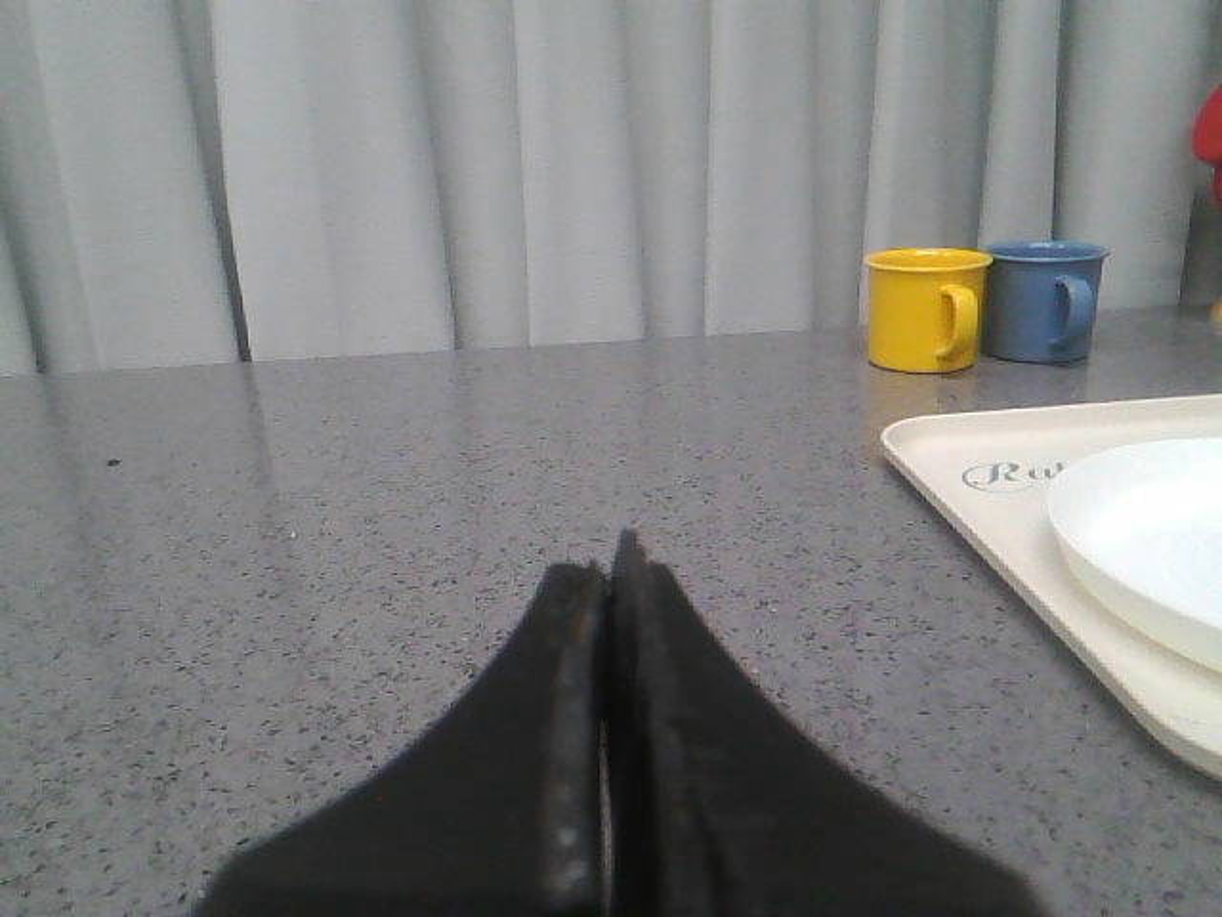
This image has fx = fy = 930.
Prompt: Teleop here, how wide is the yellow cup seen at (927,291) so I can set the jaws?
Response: Looks like 2.8 inches.

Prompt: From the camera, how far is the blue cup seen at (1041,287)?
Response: That's 23.0 inches.

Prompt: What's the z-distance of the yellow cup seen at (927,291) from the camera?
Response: It's about 22.5 inches away.

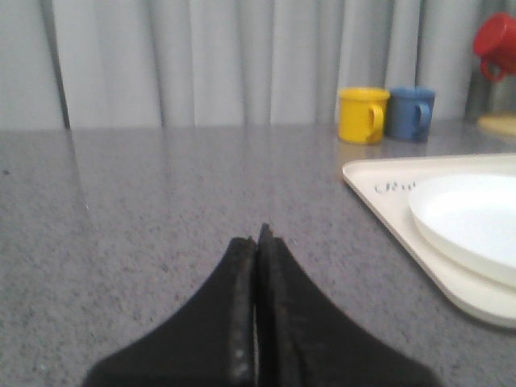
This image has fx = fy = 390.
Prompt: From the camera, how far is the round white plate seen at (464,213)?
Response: That's 14.2 inches.

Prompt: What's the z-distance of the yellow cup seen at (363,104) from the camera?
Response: It's about 22.5 inches away.

